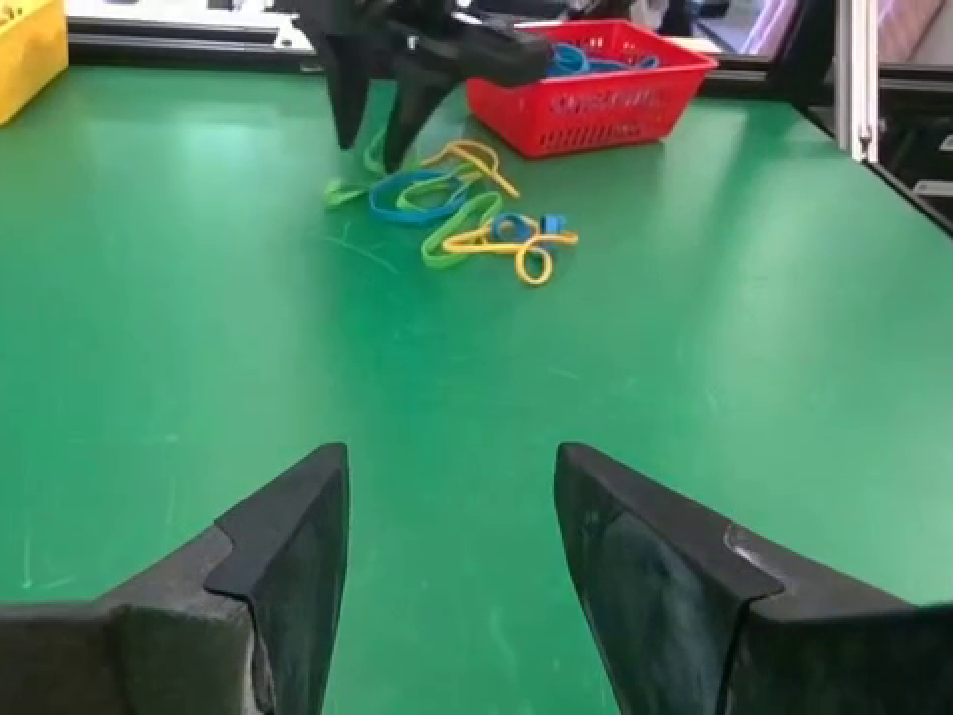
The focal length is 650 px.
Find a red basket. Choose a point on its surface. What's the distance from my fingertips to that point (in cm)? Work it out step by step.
Where the fingertips would meet: pixel (453, 476), depth: about 11.0 cm
Red basket: pixel (582, 112), depth: about 42.0 cm
Ahead = object depth - fingertip depth = 42.0 - 11.0 = 31.0 cm
Right of the fingertips: about 11.4 cm
Down from the fingertips: about -18.4 cm
Total distance = sqrt(ahead^2 + right^2 + down^2) = sqrt(31.0^2 + 11.4^2 + (-18.4)^2) = 37.8 cm
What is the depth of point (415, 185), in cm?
38.3
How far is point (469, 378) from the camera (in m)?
0.276
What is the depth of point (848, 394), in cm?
28.2
